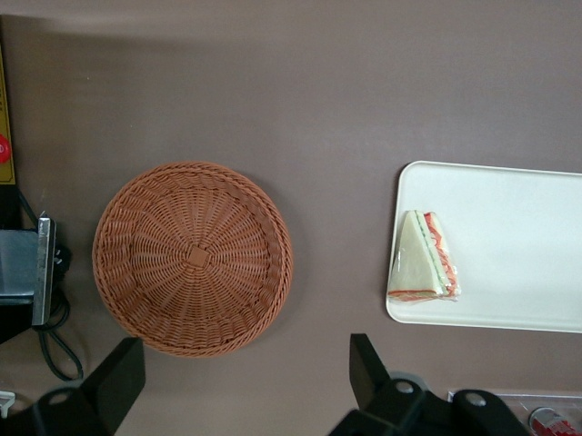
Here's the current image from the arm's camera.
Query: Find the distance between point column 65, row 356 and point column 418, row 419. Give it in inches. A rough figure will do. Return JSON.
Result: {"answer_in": 26}
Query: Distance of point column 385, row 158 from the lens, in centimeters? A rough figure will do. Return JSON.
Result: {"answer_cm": 56}
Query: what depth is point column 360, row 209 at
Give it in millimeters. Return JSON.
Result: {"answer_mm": 567}
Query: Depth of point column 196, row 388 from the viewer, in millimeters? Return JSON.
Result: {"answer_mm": 594}
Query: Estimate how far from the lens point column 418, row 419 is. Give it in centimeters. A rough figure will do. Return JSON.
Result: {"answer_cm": 9}
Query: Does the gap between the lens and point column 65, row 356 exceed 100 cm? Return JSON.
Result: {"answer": false}
